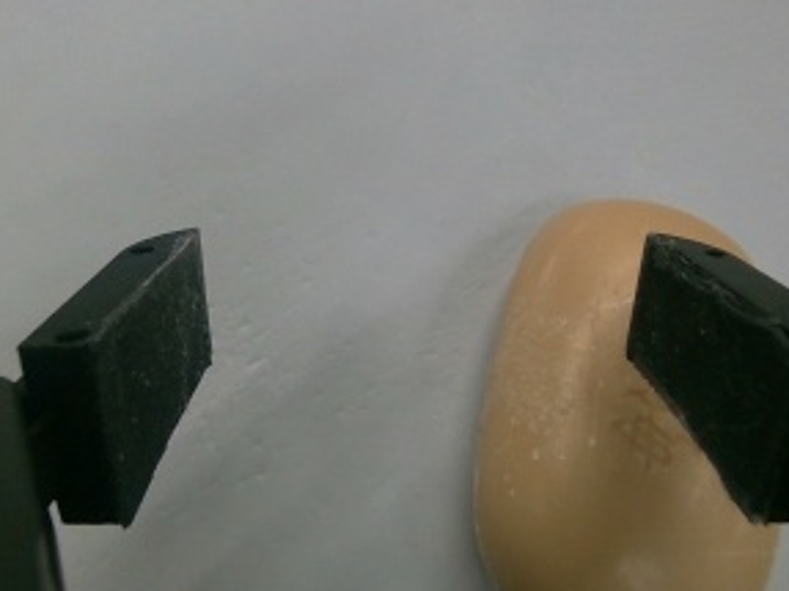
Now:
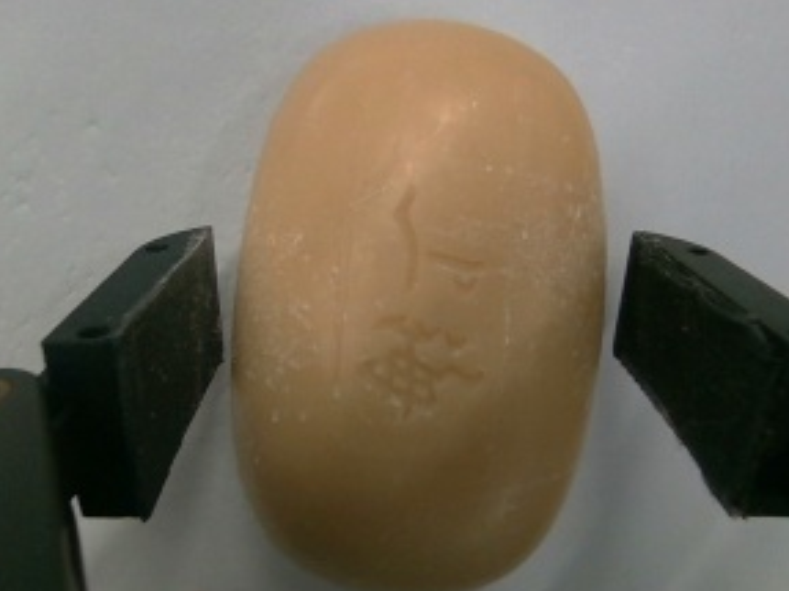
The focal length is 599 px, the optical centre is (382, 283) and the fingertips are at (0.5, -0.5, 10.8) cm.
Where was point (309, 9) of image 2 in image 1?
[536, 186]
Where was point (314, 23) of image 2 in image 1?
[540, 195]
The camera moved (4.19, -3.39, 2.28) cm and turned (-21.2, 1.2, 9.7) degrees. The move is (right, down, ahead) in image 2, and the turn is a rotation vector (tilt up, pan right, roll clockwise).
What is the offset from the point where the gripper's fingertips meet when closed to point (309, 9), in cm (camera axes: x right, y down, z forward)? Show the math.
Match in image 1: (536, 186)
Lens distortion: small
Without the rotation = (536, 186) rotated by (21.2, -1.2, -9.7) degrees = (503, -95)
Shift in x = 503 - 309 = 194 px
Pixels from centre = 503 - 382 = 121 px
Depth = (focal length · move right - pixels from centre · move ahead) / shift = (599 · 4.19 - 121 · 2.28) / 194 = (2509.81 - 275.88) / 194 = 2233.93 / 194 = 11.5 cm
Right of the camera = (x - centre x) · depth / focal length = (309 - 382) · 11.5 / 599 = -1.4 cm
Down from the camera = (y - centre y) · depth / focal length = (9 - 283) · 11.5 / 599 = -5.3 cm
From the fingertips = (right, down, depth) - fingertips = (-1.4, -5.3, 11.5) - (0.5, -0.5, 10.8) = (-1.9, -4.8, 0.7) cm
Between the fingers? no
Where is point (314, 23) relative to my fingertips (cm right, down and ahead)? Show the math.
Match in image 1: (540, 195)
Lens distortion: small
Without the rotation = (540, 195) rotated by (21.2, -1.2, -9.7) degrees = (509, -84)
Shift in x = 509 - 314 = 195 px
Pixels from centre = 509 - 382 = 127 px
Depth = (focal length · move right - pixels from centre · move ahead) / shift = (599 · 4.19 - 127 · 2.28) / 195 = (2509.81 - 289.56) / 195 = 2220.25 / 195 = 11.4 cm
Right of the camera = (x - centre x) · depth / focal length = (314 - 382) · 11.4 / 599 = -1.3 cm
Down from the camera = (y - centre y) · depth / focal length = (23 - 283) · 11.4 / 599 = -4.9 cm
From the fingertips = (right, down, depth) - fingertips = (-1.3, -4.9, 11.4) - (0.5, -0.5, 10.8) = (-1.8, -4.4, 0.6) cm
Between the fingers? no
